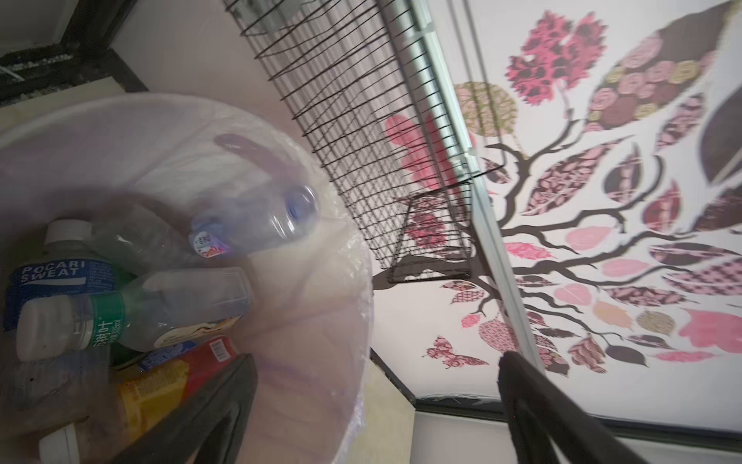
**how far is the hand from the green-white label at the finger tips
Answer in metres. Return JSON.**
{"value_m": 0.256}

